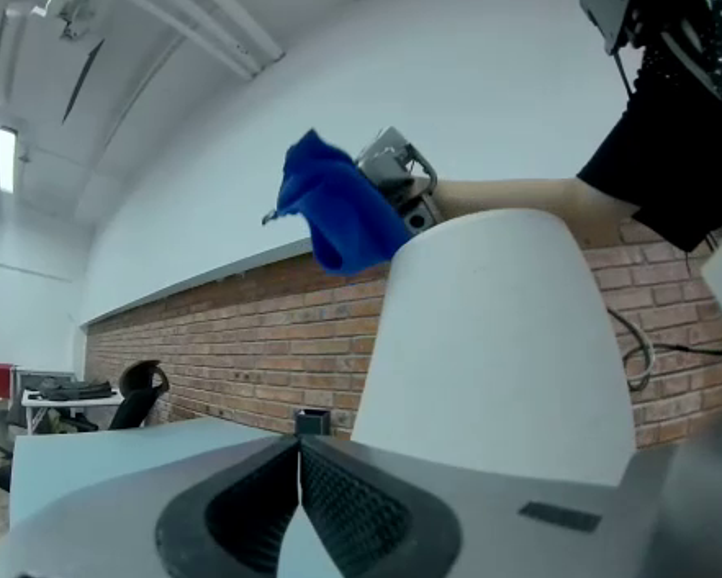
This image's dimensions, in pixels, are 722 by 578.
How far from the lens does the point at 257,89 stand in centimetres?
118.4

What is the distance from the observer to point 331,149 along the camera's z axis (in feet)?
0.565

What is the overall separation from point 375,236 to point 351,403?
26.84 inches

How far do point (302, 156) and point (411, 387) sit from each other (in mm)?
166

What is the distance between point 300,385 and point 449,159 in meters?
0.860

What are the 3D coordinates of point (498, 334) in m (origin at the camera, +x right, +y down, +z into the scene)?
(0.068, 0.021, 0.118)

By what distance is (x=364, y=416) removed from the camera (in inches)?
5.72

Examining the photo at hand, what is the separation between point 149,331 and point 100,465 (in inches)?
54.48

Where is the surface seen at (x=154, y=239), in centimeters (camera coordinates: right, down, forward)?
(-136.0, -37.1, 129.0)

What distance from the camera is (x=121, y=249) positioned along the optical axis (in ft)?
5.279

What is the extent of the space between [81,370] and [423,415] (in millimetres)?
4799

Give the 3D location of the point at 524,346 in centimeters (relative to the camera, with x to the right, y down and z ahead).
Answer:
(7.9, 2.5, 11.2)

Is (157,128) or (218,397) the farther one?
(157,128)

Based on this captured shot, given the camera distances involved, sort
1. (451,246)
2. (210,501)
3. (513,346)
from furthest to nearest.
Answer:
1. (451,246)
2. (513,346)
3. (210,501)

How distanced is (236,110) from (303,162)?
160.6 centimetres

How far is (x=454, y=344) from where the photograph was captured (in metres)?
0.125

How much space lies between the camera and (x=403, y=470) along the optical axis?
0.075 m

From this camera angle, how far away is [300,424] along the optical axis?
654 millimetres

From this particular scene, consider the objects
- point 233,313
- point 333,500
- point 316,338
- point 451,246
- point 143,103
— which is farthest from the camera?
point 143,103

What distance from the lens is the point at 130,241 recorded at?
153.2 cm

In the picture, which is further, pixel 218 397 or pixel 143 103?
pixel 143 103

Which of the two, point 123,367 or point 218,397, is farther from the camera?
point 123,367

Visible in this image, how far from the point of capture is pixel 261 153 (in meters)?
0.998
